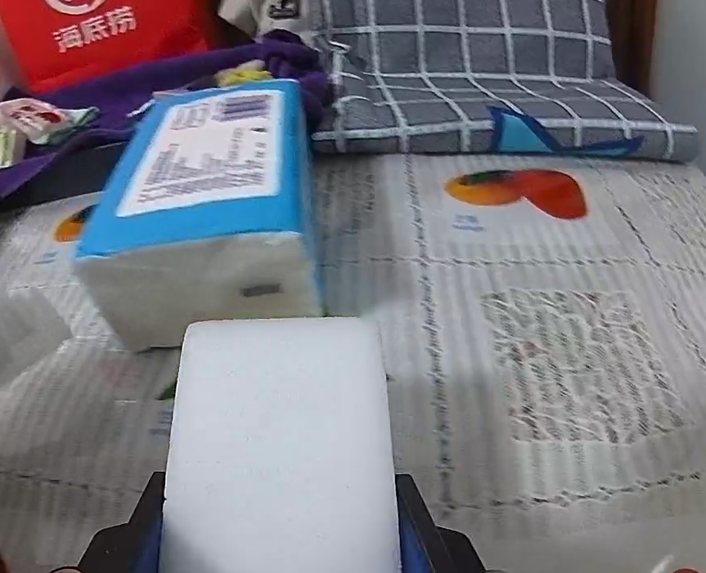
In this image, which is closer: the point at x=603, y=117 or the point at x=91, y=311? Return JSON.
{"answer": "point at x=91, y=311"}

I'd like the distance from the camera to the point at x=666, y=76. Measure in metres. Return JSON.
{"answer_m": 0.490}

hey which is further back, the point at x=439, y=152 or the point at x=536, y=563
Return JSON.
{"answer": "point at x=439, y=152"}

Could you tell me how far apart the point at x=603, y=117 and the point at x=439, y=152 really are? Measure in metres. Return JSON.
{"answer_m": 0.121}

